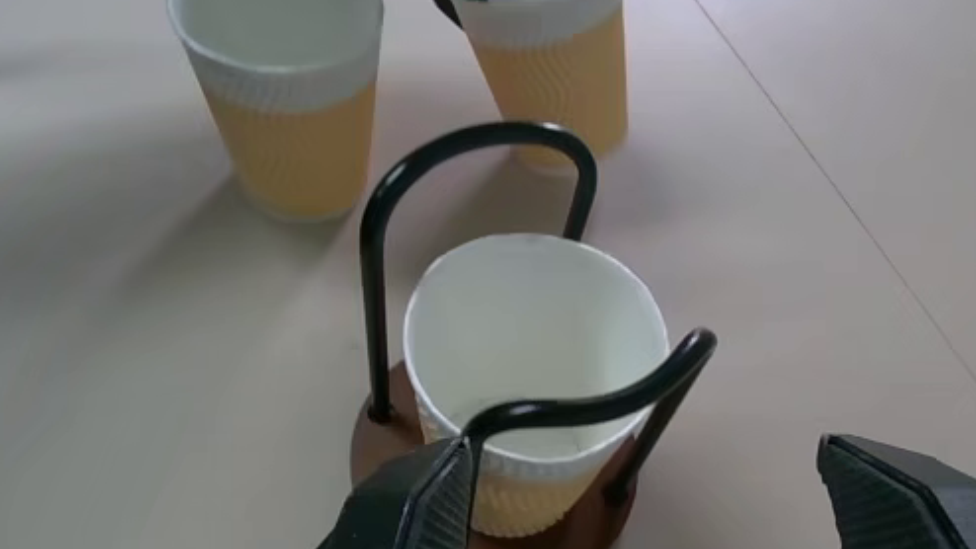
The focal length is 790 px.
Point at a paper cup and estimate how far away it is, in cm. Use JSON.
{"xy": [277, 20], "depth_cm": 31.0}
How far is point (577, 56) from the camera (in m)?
0.327
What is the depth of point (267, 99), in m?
0.276
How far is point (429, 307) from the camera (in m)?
0.223
